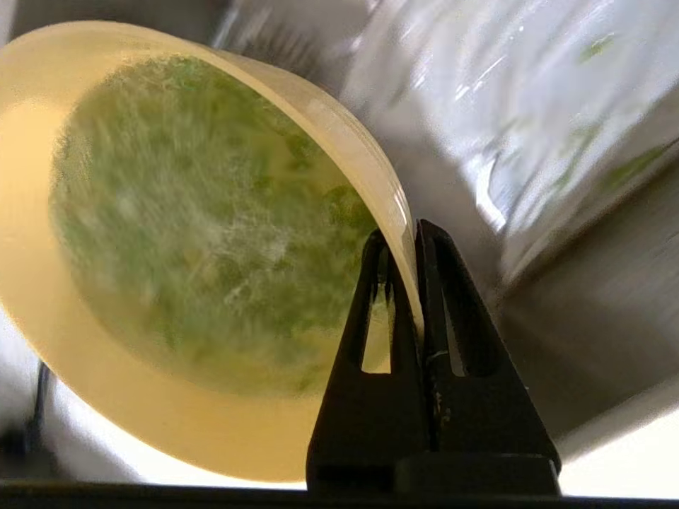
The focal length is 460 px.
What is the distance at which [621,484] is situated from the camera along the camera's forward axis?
10.08 inches

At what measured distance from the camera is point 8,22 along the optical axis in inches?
9.60

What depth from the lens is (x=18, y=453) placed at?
385mm

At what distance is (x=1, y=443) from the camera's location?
1.257 feet

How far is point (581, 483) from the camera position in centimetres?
26.8
